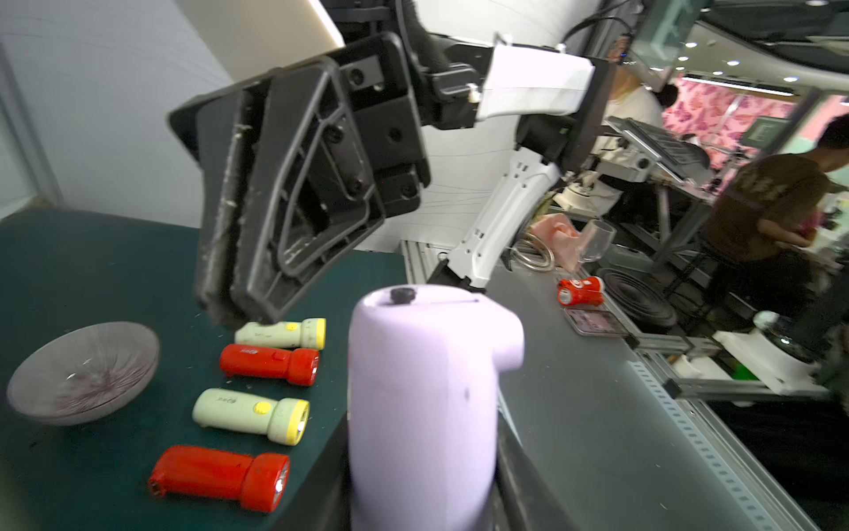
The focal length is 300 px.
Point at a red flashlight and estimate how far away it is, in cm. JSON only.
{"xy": [193, 471], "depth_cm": 29.2}
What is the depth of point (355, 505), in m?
0.07
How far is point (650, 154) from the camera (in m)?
0.56
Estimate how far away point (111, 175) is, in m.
0.61
